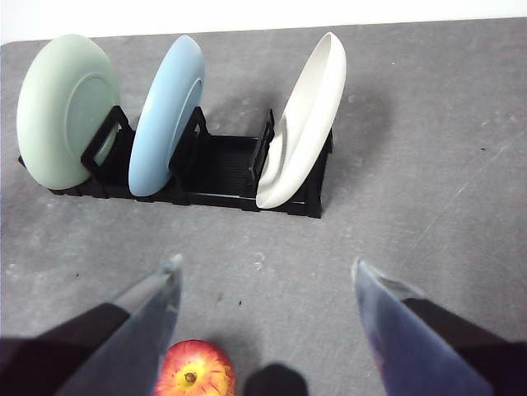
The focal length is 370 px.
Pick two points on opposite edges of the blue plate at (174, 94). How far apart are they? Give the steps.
Physical size ≈ 18.2 cm
Edges: (135, 195), (195, 42)
Size in pixels = √((195 - 135)² + (195 - 42)²) = 164 px
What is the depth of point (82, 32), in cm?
83.3
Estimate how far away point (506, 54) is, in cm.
55.0
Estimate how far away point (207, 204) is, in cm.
49.0
